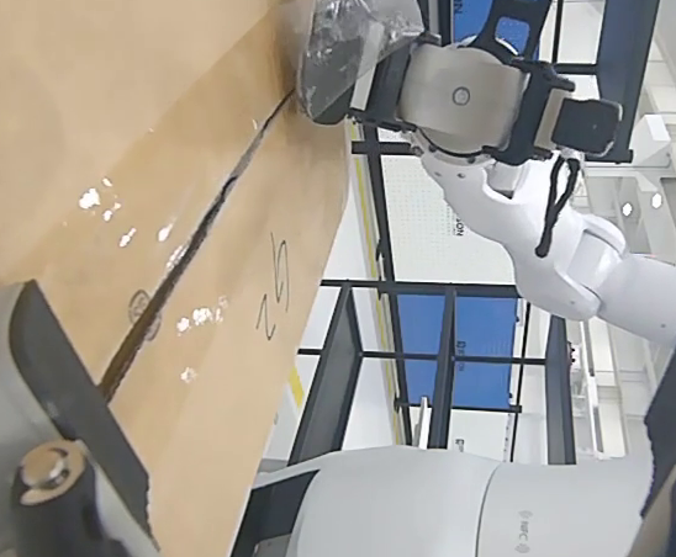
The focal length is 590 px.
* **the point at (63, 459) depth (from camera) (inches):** 3.1
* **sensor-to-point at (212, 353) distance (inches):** 8.3
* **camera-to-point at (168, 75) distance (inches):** 7.0
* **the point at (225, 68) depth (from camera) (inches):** 8.4
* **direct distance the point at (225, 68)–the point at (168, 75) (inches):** 1.6
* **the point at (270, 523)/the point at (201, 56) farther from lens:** point at (270, 523)
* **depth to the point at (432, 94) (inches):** 11.2
